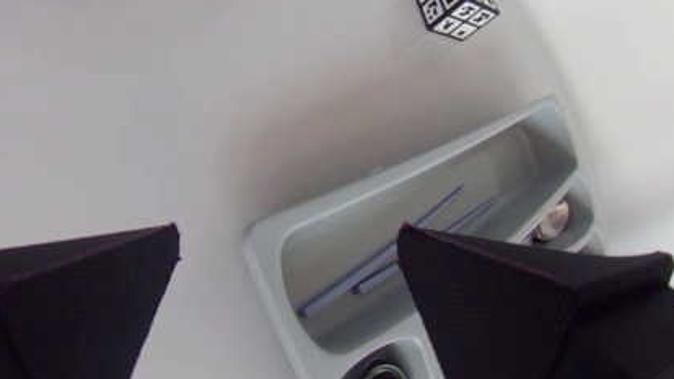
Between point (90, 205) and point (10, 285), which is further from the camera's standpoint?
point (90, 205)

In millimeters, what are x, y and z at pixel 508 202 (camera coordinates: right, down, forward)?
(168, 17, 335)

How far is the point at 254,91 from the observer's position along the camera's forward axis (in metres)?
0.229

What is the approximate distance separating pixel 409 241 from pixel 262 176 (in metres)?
0.135

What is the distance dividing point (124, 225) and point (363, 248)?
14.7 centimetres

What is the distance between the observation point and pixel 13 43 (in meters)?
0.147

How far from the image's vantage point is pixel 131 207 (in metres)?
0.175

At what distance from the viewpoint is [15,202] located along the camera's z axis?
5.50 inches

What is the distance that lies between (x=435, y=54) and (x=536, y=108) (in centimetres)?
11.5

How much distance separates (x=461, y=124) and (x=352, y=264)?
0.182 m

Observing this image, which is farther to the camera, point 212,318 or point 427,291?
point 212,318

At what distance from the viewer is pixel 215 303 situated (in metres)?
0.189

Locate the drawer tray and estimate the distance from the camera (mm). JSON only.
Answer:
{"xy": [295, 274], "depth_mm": 214}

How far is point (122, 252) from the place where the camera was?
68 millimetres

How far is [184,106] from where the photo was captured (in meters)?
0.203

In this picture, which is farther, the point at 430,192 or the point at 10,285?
the point at 430,192

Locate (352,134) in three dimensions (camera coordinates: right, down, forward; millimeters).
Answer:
(11, -39, 263)

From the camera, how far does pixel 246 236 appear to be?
0.581 feet
